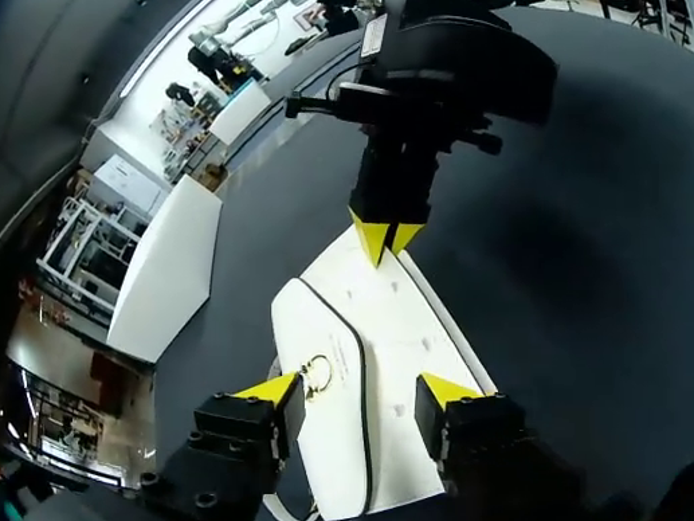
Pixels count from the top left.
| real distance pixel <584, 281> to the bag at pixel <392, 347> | 14.7 centimeters |
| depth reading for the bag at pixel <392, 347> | 16.1 centimeters |
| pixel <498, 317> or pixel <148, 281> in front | pixel <498, 317> |
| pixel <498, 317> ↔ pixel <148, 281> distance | 54.3 centimeters |
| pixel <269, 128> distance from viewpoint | 101.1 centimeters |
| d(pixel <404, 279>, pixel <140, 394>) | 423.8 centimeters |
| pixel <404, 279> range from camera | 18.2 centimeters |
